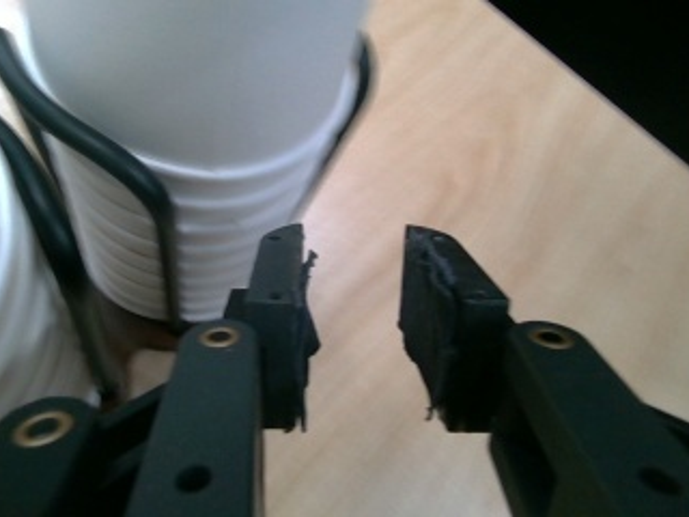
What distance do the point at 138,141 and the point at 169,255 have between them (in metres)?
0.04

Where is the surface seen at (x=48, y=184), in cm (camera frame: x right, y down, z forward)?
(-6.2, -1.6, 9.3)

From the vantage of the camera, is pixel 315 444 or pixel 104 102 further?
pixel 315 444

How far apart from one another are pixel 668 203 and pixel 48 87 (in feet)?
1.40

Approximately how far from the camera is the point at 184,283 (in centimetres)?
16.2

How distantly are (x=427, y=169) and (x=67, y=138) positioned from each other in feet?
0.81

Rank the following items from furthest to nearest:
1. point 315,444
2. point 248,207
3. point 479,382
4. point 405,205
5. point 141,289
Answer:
point 405,205 > point 315,444 > point 141,289 > point 248,207 > point 479,382

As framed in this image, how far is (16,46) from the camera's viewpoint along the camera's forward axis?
100 mm

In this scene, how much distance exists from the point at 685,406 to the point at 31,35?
36.4 cm

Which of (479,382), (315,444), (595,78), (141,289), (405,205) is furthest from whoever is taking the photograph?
(595,78)

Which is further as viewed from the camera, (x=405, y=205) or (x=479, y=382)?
(x=405, y=205)

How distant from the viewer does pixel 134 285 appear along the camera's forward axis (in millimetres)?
171

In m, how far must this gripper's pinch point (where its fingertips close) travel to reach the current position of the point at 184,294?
0.09

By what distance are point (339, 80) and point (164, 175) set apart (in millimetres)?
49

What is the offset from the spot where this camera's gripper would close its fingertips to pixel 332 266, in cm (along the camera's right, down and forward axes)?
(-0.8, -0.3, 14.2)

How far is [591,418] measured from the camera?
59 mm

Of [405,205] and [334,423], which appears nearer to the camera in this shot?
[334,423]

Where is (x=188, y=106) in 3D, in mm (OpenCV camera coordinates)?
(-33, -32, 95)

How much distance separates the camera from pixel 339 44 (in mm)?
102

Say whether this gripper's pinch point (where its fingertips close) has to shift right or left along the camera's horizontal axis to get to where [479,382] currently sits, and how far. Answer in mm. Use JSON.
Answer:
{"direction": "right", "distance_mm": 23}

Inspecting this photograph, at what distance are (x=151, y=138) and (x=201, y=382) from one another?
0.06 metres

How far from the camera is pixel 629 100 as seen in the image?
1.527ft

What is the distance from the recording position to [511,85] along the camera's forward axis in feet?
1.27

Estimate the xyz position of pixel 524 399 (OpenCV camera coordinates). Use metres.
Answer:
(0.026, 0.020, 0.069)

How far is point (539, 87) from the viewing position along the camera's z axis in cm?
40.0

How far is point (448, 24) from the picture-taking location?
1.311ft

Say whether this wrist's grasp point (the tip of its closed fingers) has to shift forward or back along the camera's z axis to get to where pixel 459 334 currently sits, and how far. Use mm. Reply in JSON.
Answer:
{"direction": "back", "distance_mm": 32}
